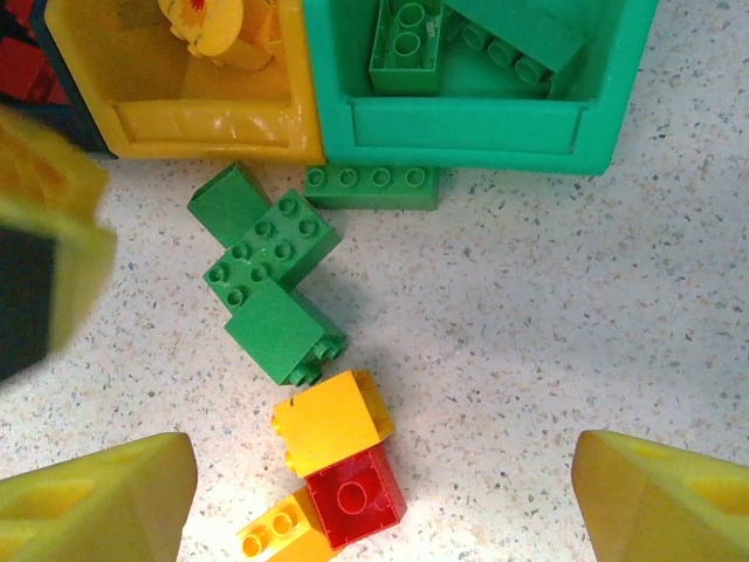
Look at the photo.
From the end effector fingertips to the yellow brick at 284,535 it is 12 cm.
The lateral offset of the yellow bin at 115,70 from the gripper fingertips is 13 cm left.
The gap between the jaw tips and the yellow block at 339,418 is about 10 cm.
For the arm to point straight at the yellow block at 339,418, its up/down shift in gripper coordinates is 6 cm down.
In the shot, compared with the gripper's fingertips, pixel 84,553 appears lower.
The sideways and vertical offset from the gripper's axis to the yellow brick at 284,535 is 4 cm left and 10 cm down.
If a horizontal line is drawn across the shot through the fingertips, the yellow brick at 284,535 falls below it.
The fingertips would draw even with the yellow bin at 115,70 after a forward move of 18 cm.
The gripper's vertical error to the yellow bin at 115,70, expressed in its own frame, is 7 cm up.
